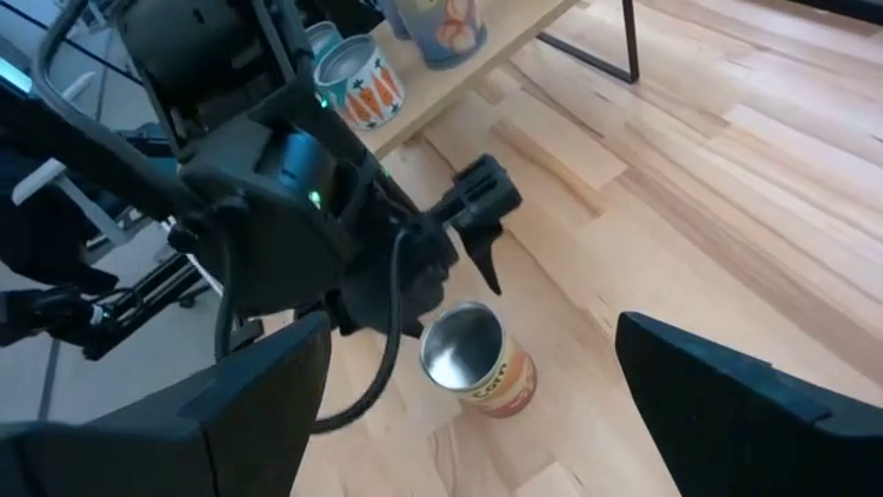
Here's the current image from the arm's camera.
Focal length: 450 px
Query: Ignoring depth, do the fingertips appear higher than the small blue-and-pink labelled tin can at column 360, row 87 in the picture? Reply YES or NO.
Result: NO.
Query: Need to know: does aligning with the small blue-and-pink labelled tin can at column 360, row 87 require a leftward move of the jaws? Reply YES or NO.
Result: YES.
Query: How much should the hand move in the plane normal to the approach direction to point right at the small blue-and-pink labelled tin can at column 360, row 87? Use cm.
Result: Left by 8 centimeters, up by 5 centimeters.
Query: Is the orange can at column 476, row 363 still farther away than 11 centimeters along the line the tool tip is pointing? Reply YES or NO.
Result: YES.
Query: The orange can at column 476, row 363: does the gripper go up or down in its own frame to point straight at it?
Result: Down.
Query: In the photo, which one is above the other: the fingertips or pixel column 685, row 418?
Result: The fingertips.
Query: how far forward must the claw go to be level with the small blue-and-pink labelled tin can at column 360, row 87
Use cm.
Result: 32 centimeters.
